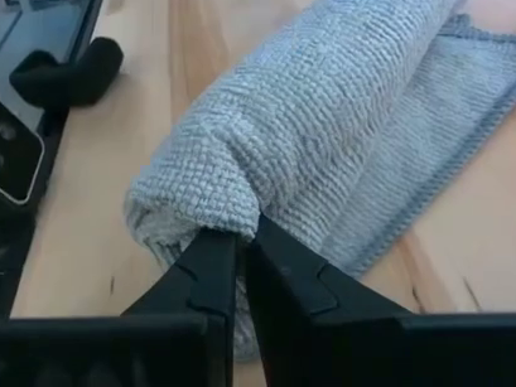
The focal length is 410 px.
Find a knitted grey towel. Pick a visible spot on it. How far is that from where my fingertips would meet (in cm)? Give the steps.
Where the fingertips would meet: pixel (247, 230), depth ≈ 10.9 cm
Knitted grey towel: pixel (327, 136), depth ≈ 11.4 cm
Ahead = object depth - fingertip depth = 11.4 - 10.9 = 0.5 cm
Right of the fingertips ≈ 2.3 cm
Down from the fingertips ≈ -2.5 cm
Total distance = sqrt(ahead^2 + right^2 + down^2) = sqrt(0.5^2 + 2.3^2 + (-2.5)^2) = 3.4 cm
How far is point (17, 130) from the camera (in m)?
0.18
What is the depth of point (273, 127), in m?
0.11
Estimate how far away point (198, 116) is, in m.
0.11
